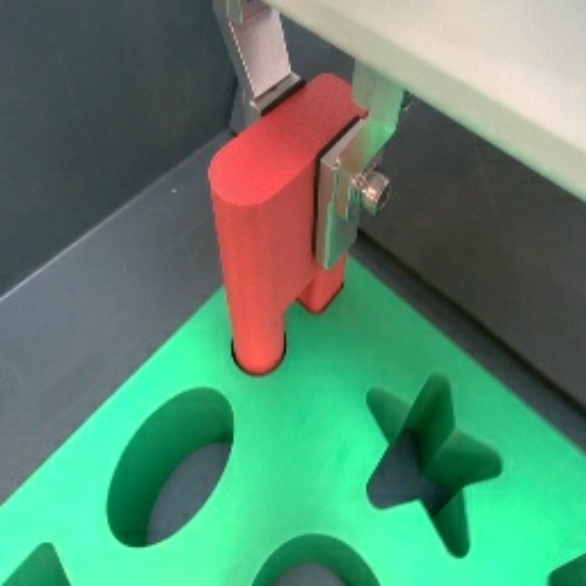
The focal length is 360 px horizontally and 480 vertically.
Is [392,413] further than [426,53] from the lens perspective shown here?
Yes

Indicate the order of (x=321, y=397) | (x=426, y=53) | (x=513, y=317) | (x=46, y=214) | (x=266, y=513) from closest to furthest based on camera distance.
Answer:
(x=426, y=53) < (x=266, y=513) < (x=321, y=397) < (x=513, y=317) < (x=46, y=214)

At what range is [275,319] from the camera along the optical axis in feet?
0.456

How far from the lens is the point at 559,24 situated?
0.187ft

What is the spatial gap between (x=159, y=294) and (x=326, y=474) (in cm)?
15.6

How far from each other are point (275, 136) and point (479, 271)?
0.168m

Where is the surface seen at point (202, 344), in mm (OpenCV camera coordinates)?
(-40, 18, 169)

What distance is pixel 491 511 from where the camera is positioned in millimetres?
135

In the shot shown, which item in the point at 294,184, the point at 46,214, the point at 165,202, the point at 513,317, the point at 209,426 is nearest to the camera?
the point at 294,184

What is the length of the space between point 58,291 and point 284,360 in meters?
0.179

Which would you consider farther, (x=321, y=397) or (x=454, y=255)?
(x=454, y=255)

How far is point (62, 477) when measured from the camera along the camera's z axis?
14.0 centimetres

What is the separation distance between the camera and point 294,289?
0.451ft

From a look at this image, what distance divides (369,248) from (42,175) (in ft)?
0.764

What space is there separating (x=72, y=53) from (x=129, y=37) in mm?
40

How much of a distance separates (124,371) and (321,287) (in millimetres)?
132

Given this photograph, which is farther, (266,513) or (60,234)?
(60,234)

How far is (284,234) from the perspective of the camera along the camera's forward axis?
11.5cm

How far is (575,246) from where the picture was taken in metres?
0.199

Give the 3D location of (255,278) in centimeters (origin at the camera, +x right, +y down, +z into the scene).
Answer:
(-1.0, -0.4, 11.9)

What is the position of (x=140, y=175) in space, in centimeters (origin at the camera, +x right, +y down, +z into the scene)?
(-11.9, -7.2, 29.1)

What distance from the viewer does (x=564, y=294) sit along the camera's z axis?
0.662 feet

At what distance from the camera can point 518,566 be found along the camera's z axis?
5.00 inches
